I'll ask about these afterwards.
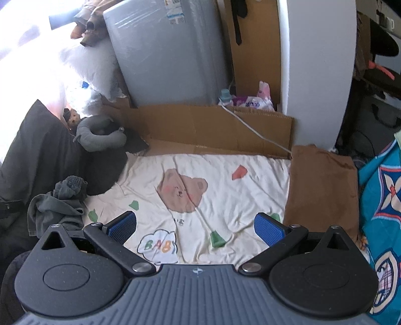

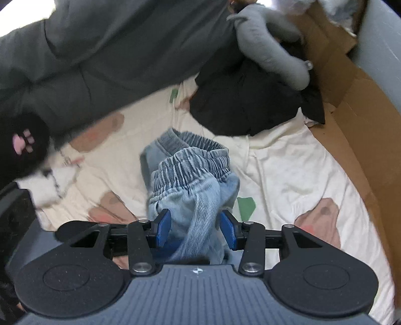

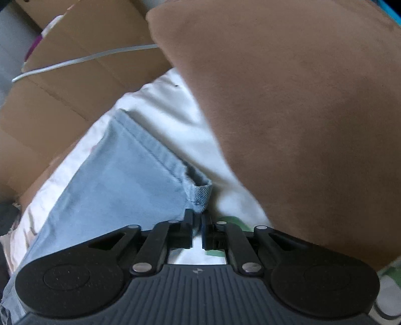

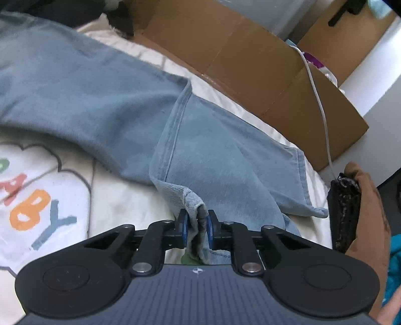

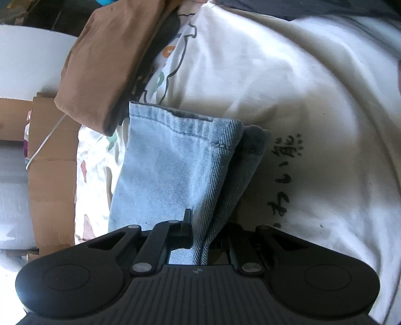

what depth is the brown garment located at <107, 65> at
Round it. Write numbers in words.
twenty-three centimetres
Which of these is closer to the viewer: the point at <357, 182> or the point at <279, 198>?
the point at <357, 182>
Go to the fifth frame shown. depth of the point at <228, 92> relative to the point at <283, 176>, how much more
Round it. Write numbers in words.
three centimetres
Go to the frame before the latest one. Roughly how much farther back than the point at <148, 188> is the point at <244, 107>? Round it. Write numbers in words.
thirty-one centimetres
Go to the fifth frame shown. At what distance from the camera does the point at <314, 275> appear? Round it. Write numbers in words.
five centimetres
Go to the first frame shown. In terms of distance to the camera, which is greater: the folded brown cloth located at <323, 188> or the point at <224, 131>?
the point at <224, 131>
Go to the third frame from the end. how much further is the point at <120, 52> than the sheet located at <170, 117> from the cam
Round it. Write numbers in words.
five centimetres
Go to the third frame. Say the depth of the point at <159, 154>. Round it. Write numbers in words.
eighteen centimetres
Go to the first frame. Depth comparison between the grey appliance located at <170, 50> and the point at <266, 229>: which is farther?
the grey appliance located at <170, 50>
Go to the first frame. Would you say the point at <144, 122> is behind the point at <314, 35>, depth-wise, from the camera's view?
yes
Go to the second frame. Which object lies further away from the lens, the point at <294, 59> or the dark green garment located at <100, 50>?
the point at <294, 59>
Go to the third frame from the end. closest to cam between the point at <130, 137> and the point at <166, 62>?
the point at <130, 137>
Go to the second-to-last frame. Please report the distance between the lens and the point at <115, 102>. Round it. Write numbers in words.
twenty-one centimetres
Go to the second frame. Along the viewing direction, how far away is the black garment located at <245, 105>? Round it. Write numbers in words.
forty-one centimetres
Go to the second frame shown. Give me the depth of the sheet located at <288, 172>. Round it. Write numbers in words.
forty centimetres
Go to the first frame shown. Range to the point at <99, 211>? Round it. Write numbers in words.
seventy-two centimetres
